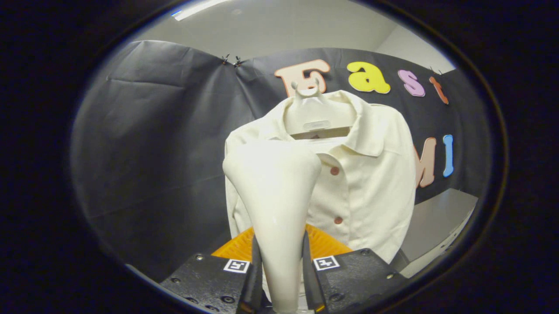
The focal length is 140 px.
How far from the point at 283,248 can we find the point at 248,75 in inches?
34.27

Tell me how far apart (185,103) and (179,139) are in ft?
0.644

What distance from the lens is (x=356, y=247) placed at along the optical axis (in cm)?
16.8

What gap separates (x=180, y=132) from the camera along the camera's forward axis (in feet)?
1.477

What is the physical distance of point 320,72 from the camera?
551 millimetres

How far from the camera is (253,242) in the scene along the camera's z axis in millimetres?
92

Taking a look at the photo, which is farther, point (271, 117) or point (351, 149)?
point (271, 117)

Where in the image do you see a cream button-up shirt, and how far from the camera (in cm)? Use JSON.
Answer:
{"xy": [371, 183], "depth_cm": 18.6}

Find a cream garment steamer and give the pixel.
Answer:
[274,192]

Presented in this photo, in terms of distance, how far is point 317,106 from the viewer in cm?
23.1

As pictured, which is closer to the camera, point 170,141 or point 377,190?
point 377,190

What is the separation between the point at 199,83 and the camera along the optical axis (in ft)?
1.634

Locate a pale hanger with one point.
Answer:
(315, 114)

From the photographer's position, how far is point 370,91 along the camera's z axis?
515 mm

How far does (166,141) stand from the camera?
400 millimetres

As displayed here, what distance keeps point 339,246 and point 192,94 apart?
0.743 meters

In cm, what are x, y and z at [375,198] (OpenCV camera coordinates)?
(14.7, 7.1, 18.2)

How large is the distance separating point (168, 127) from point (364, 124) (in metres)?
0.635

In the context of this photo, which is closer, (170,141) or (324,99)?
(324,99)

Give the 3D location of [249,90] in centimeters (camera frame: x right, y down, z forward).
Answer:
(-18.9, -44.4, 67.9)
